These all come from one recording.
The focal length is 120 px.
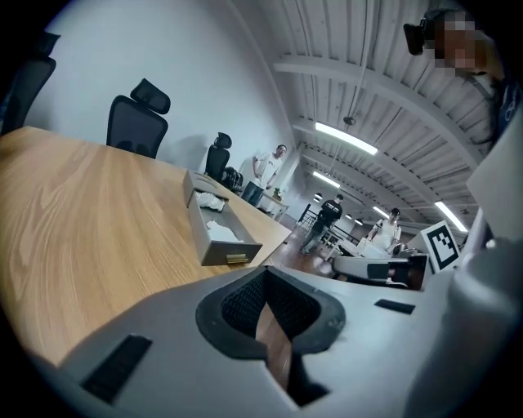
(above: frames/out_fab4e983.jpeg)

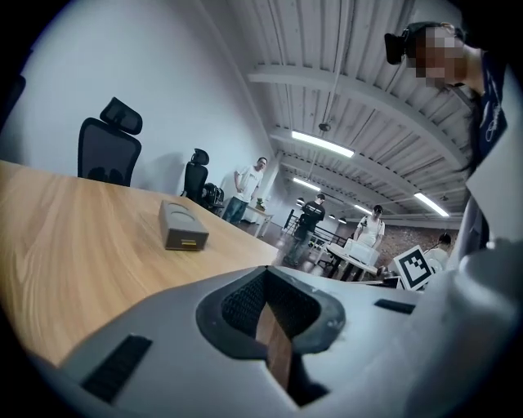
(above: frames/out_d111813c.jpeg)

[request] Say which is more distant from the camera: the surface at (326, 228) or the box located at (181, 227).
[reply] The surface at (326, 228)
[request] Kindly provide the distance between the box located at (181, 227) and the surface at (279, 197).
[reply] 5.0 m
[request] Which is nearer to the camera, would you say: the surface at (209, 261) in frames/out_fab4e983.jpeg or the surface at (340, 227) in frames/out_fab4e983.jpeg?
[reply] The surface at (209, 261) in frames/out_fab4e983.jpeg
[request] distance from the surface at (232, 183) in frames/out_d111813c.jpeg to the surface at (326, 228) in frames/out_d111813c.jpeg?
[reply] 4.4 m
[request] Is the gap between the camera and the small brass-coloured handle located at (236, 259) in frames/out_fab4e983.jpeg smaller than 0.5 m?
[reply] Yes
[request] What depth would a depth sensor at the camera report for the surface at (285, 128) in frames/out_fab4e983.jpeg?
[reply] 2.9 m
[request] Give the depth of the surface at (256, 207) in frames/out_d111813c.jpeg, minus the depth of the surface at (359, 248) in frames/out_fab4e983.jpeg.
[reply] 1.5 m
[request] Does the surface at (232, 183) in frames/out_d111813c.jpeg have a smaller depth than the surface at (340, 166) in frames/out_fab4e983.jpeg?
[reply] Yes
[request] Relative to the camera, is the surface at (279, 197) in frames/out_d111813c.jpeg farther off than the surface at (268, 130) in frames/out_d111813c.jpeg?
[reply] Yes
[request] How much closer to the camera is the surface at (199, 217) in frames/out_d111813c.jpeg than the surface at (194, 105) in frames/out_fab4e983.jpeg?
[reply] 0.5 m
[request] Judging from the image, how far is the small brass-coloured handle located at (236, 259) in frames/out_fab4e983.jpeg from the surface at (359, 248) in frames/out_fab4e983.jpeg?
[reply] 2.1 m
